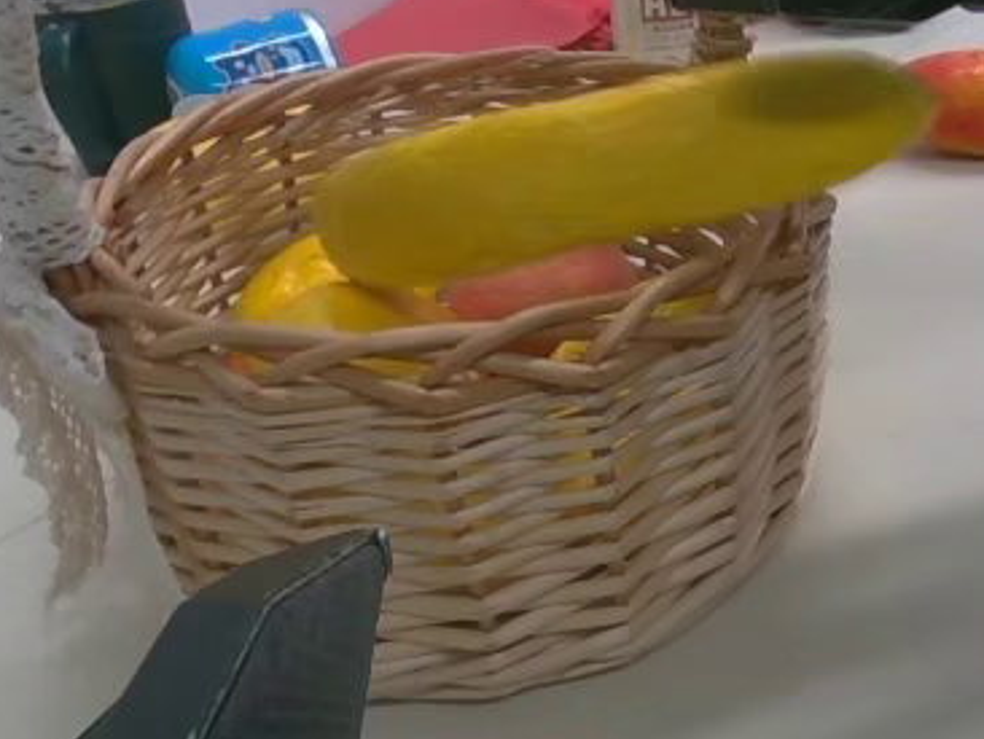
**Question:** Planning a pinch grasp: is the yellow banana narrower than the 7.3 cm finger gap? True or false?
**Answer:** true

**Question:** wondering how long the yellow banana is
**Answer:** around 13.3 cm

